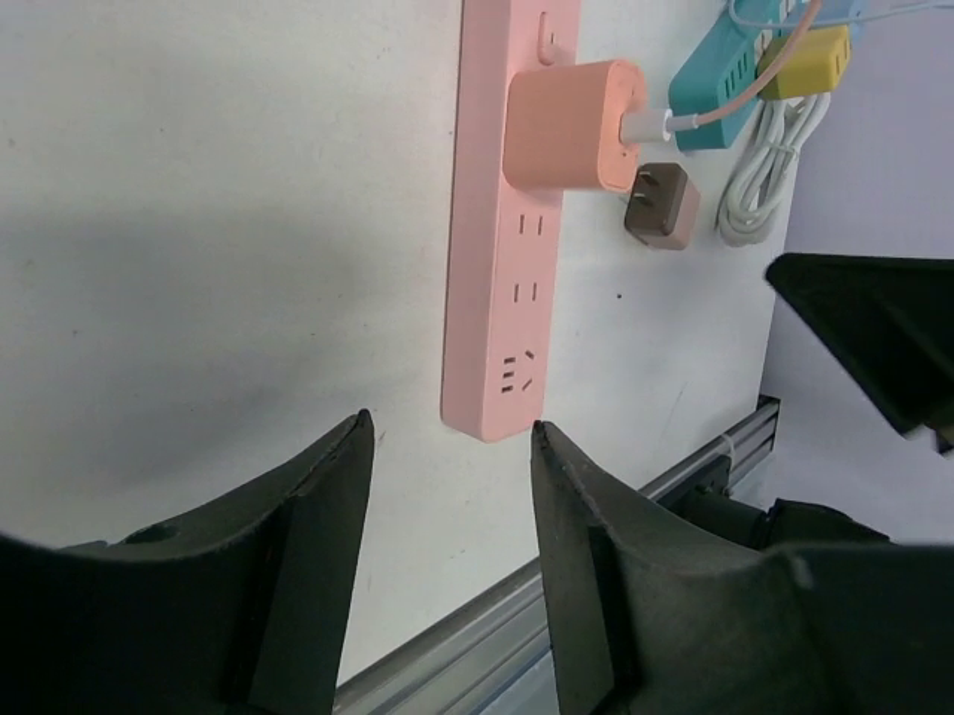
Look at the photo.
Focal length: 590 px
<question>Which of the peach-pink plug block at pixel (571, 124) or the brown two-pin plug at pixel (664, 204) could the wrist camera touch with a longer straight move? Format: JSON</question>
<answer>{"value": "the brown two-pin plug"}</answer>
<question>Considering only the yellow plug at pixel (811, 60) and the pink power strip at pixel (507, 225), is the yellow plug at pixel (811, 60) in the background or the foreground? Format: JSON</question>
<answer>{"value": "the background"}</answer>
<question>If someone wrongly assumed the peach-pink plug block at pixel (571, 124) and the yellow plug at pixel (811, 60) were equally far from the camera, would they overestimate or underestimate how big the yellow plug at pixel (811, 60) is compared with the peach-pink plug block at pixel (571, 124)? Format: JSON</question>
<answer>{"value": "underestimate"}</answer>
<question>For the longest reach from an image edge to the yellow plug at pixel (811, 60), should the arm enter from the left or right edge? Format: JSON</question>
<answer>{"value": "left"}</answer>
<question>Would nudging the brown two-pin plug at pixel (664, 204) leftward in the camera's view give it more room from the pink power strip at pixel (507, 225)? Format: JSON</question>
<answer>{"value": "no"}</answer>
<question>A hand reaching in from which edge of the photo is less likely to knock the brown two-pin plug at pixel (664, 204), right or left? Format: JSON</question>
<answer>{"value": "left"}</answer>
